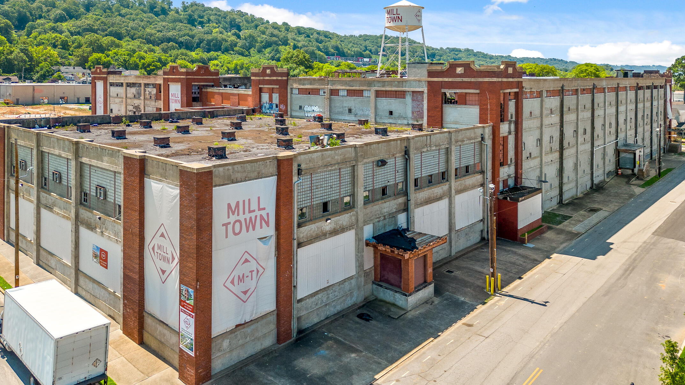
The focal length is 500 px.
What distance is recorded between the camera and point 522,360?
88.8 feet

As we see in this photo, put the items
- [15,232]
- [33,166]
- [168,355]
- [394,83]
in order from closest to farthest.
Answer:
1. [168,355]
2. [15,232]
3. [33,166]
4. [394,83]

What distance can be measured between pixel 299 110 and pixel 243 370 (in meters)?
44.3

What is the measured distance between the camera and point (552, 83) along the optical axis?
56.1 m

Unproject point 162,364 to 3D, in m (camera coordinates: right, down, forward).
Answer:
(-9.65, 9.19, 26.92)

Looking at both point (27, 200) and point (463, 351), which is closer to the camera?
point (463, 351)

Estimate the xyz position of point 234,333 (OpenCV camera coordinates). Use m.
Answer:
(-5.65, 7.40, 26.41)

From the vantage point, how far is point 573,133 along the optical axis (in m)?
62.5

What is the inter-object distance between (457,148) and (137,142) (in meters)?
25.9

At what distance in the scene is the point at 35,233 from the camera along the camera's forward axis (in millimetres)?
38375

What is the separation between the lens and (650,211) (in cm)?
5747

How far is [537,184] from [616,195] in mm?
16947

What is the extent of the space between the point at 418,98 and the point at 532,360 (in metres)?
32.5

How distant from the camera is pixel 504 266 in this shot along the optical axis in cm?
4094

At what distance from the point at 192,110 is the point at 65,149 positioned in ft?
84.9

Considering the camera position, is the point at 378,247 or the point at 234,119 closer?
the point at 378,247

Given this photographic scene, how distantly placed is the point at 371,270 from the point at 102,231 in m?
17.7

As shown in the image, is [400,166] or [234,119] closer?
[400,166]

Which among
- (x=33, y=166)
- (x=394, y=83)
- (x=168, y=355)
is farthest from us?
(x=394, y=83)

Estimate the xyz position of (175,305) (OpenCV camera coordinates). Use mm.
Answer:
(-8705, 5923, 26297)

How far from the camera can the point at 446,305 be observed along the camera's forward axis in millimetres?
33906

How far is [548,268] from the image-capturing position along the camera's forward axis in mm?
40594

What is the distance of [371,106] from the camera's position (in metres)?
58.0
